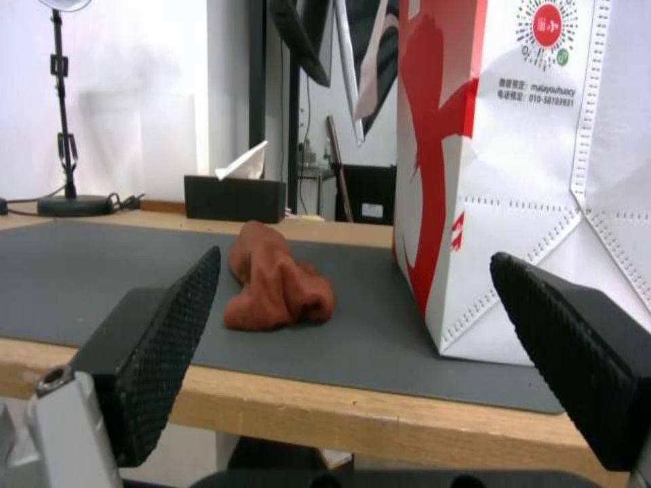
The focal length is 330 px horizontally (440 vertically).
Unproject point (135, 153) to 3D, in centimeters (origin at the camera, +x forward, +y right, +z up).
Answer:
(93.1, -54.0, 19.8)

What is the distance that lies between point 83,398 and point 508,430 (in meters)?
0.224

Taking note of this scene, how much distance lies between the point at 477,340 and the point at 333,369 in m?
0.118

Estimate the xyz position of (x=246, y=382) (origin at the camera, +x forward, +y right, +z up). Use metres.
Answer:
(0.236, -0.057, -0.073)

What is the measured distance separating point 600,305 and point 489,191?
0.580ft

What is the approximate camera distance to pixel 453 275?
0.854 ft

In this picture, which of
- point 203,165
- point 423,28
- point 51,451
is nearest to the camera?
point 51,451

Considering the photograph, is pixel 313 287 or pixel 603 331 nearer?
pixel 603 331

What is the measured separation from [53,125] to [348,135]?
7.146 ft

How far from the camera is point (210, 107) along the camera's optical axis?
904mm

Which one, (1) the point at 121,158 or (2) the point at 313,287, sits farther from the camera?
(1) the point at 121,158

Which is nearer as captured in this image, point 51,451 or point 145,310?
point 51,451

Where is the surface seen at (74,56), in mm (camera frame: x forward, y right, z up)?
(909, -700, 396)

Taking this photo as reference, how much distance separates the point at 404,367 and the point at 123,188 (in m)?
0.968

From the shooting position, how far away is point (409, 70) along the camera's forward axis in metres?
0.383

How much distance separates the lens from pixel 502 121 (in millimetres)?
246

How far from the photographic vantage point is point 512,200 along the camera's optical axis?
25.2cm

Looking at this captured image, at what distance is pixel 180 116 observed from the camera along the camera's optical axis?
2.912 feet

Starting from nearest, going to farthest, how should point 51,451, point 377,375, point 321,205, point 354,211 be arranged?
point 51,451 < point 377,375 < point 321,205 < point 354,211

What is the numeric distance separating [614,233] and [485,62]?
0.479 feet

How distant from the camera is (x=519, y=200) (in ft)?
0.828

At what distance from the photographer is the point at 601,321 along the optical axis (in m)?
0.083

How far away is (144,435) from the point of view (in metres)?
0.078
